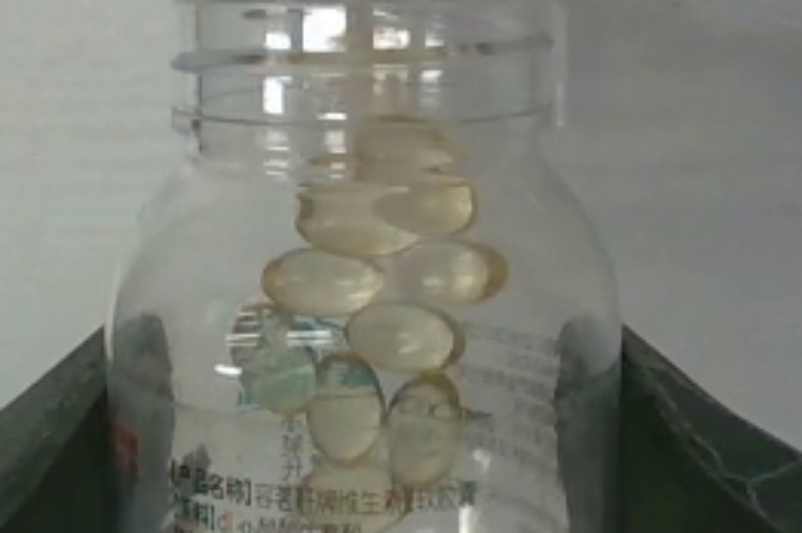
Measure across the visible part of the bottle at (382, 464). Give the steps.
True size: about 4.6 cm
Edges: (120, 464), (610, 464)
Size in pixels = 610 - 120 = 490 px
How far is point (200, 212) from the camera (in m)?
0.11
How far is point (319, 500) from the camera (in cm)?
10.0
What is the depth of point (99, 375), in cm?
12.0
